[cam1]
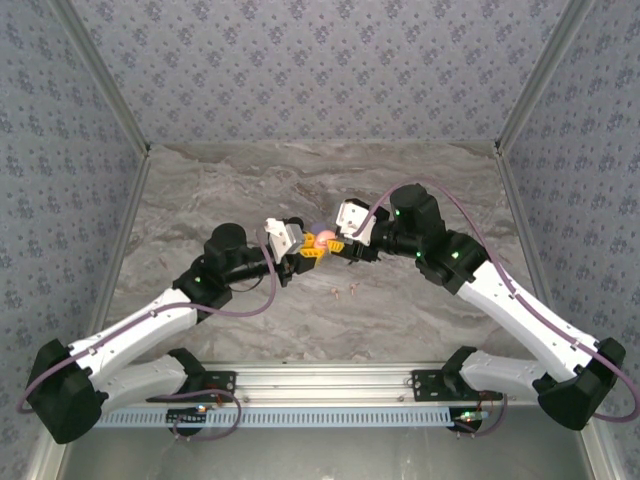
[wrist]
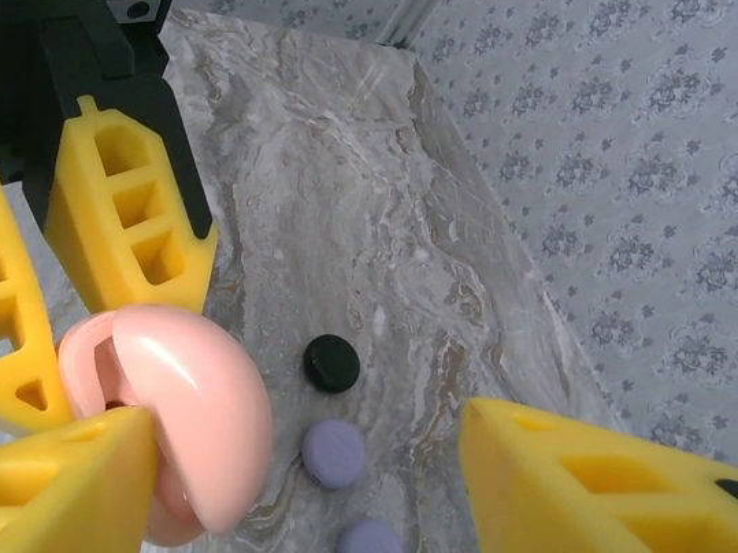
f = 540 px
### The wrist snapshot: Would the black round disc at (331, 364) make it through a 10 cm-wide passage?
yes

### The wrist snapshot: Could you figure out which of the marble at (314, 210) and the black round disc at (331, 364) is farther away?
marble

